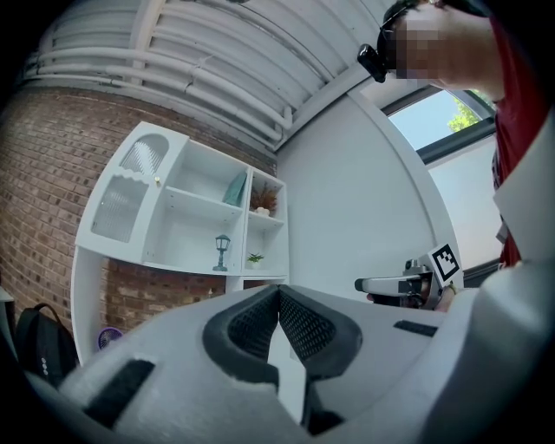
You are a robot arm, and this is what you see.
Can you see whether pixel x=244, y=143 or pixel x=215, y=235 is farther from the camera?
A) pixel x=215, y=235
B) pixel x=244, y=143
B
camera to pixel x=298, y=183 distance pls
A) 116 cm
B) 66 cm
A
Pixel x=187, y=177 — depth?
A) 74 cm
B) 35 cm
A
Ranking pixel x=293, y=224 and pixel x=173, y=303 by distance from the camera, which comes out farther?
A) pixel x=293, y=224
B) pixel x=173, y=303
A
Is the separation between pixel x=359, y=294 and the camera under 100 cm?
A) Yes
B) No
A
Tell me the distance between pixel x=187, y=177 and pixel x=173, y=303.
A) 168 cm
B) 114 cm
C) 77 cm
C
